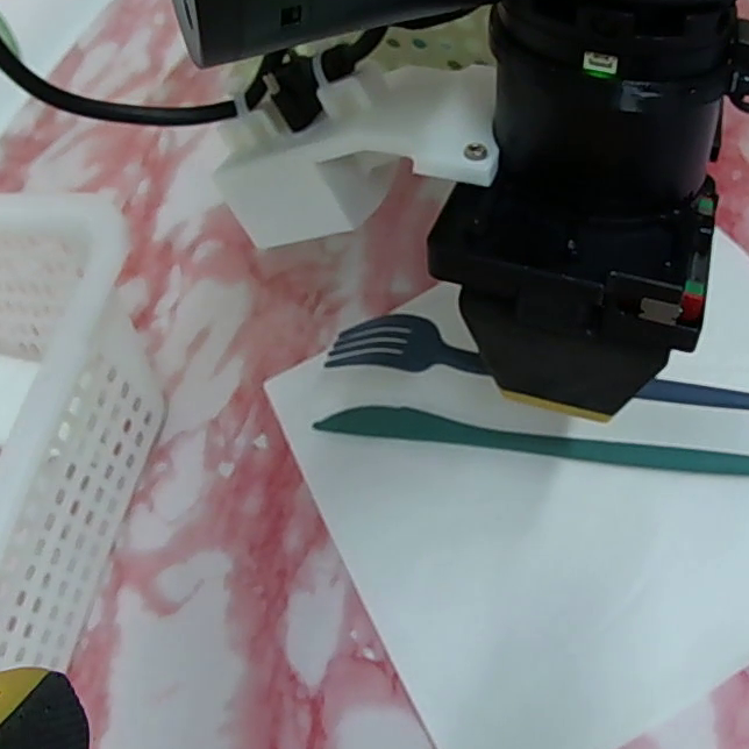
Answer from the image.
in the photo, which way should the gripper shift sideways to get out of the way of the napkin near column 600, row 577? Left.
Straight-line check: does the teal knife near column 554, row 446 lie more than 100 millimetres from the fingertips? Yes.
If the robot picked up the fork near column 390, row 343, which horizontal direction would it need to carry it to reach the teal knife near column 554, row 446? Right.
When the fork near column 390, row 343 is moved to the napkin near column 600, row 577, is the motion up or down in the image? Down.
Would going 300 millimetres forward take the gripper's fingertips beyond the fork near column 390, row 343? Yes.
